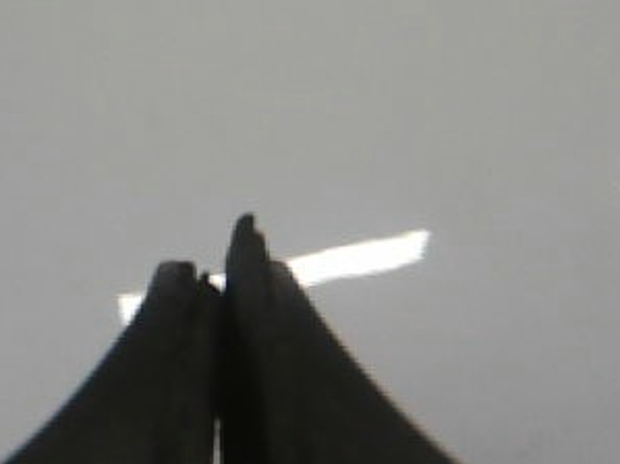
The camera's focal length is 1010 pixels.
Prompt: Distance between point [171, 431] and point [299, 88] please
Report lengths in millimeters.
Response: About 451 millimeters apart.

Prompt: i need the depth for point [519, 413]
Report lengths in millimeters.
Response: The camera is 520 millimeters from point [519, 413].

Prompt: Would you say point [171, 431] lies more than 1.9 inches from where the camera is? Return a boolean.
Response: true

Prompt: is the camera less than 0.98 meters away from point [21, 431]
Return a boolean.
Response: true

